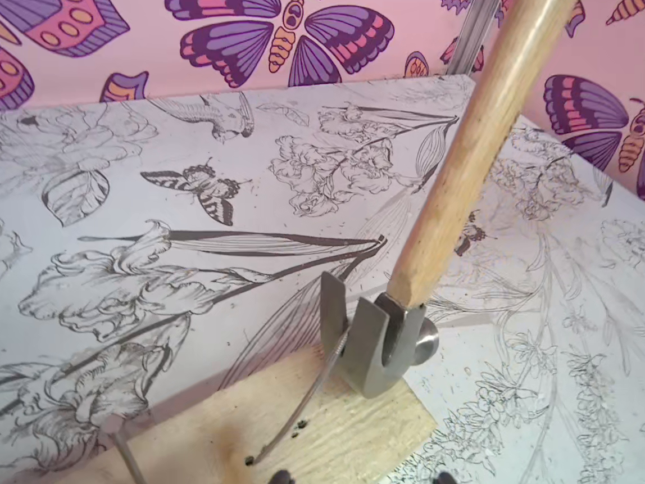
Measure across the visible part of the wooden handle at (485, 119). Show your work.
Actual span ≈ 2.1 cm
Edges: (465, 110), (509, 131)
Span in pixels = √((509 − 465)² + (131 − 110)²) = 49 px
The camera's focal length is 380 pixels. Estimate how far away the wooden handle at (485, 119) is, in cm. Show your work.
Depth = focal length × actual span ÷ span in pixels = 380 × 2.1 ÷ 49 = 16.3 cm
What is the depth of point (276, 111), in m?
0.47
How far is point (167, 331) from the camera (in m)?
0.26
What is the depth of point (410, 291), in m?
0.18
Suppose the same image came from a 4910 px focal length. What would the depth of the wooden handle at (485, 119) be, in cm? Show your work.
Depth = focal length × actual span ÷ span in pixels = 4910 × 2.1 ÷ 49 = 210.4 cm
